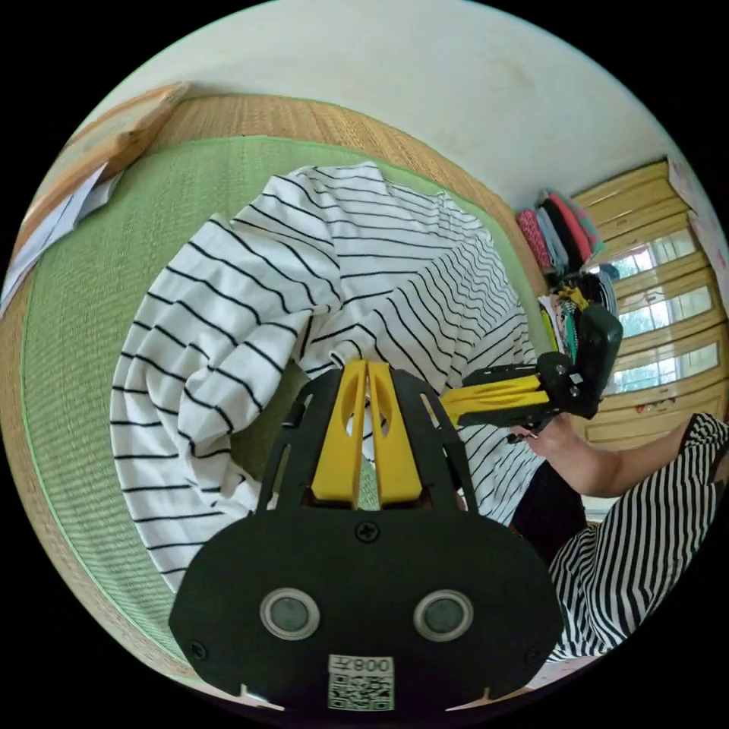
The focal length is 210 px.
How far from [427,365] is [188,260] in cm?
29.7

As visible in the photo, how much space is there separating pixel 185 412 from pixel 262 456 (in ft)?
0.26

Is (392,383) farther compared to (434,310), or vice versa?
(434,310)

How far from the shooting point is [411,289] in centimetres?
28.9

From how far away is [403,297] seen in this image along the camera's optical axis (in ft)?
0.91

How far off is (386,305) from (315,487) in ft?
0.77

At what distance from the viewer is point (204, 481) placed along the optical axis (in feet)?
0.34

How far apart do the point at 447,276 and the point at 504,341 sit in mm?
209

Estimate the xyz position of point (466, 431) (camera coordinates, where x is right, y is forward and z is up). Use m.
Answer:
(0.158, 0.309, -0.095)

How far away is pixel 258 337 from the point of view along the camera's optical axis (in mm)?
163

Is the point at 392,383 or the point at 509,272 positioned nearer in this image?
the point at 392,383

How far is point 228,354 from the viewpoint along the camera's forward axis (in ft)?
0.51

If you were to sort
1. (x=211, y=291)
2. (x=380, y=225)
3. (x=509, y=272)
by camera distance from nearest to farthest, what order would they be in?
1. (x=211, y=291)
2. (x=380, y=225)
3. (x=509, y=272)

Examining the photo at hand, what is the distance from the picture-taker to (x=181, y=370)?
138 millimetres

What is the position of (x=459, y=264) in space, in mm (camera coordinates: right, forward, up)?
(187, 379, 216)

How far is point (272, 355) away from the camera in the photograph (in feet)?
0.51

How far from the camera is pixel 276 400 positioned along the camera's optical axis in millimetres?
190

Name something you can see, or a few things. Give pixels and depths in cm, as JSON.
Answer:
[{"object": "striped long sleeve", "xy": [364, 250], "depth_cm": 26.2}]
